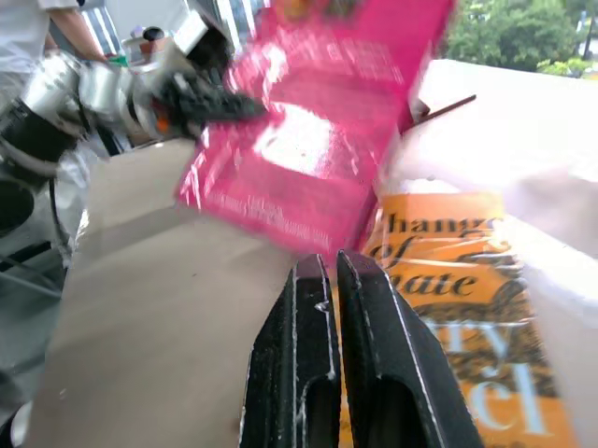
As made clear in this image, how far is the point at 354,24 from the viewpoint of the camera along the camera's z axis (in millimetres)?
277

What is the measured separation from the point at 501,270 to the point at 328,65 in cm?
18.8

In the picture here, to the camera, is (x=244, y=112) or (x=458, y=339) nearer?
(x=458, y=339)

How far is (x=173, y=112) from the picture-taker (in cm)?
32.0

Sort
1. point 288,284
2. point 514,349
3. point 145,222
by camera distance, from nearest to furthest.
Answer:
point 288,284 → point 514,349 → point 145,222

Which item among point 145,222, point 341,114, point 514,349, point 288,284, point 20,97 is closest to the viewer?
point 288,284

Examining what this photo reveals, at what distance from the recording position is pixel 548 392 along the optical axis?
0.167 m

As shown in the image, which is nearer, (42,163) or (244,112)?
(244,112)

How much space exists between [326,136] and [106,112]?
215mm

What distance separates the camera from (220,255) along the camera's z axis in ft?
1.147

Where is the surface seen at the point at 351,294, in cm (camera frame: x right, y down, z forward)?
(1.2, 1.4, 7.5)

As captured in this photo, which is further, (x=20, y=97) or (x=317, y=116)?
(x=20, y=97)

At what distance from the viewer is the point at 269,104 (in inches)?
11.38

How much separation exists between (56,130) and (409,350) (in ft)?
1.312

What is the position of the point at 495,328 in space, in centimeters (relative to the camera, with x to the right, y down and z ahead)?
(10.9, 5.7, 19.9)

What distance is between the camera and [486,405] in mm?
169

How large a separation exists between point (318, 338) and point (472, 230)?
9.38 inches

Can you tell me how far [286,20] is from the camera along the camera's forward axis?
30.6 cm

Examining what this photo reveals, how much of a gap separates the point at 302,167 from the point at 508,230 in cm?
15.2

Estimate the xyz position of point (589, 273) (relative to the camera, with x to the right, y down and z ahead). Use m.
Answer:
(0.194, 0.033, 0.240)

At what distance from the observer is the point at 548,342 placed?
0.685 ft

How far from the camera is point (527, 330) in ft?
0.632

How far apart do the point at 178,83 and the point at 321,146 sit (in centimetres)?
14.7
